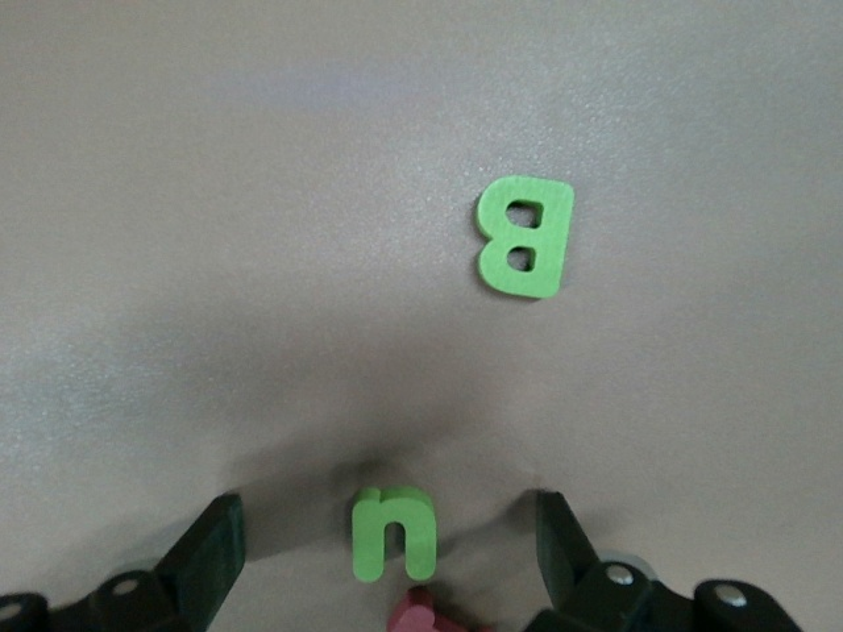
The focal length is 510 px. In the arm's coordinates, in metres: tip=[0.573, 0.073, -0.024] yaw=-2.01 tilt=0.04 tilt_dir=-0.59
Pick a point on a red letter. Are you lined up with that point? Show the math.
Red letter: at (422, 612)
Where the gripper would land: (390, 503)
Offset right in the picture ≈ 0.009 m
Offset up in the picture ≈ -0.020 m
Picture right, in the arm's axes = (cos(yaw), sin(yaw)) = (cos(-2.01), sin(-2.01)) = (-0.425, -0.905)
Picture up, in the arm's axes = (-sin(yaw), cos(yaw)) = (0.905, -0.425)
Move = offset right * picture right + offset up * picture up = 0.009 * (-0.425, -0.905) + (-0.020) * (0.905, -0.425) = (-0.022, 0.000) m
New position = tip + move = (0.573, 0.073) + (-0.022, 0.000) = (0.551, 0.073) m
Distance to move = sqrt((-0.022)^2 + 0.000^2) = 0.022 m
Lined up (within 0.02 m)? 0.022 >= 0.02, so no
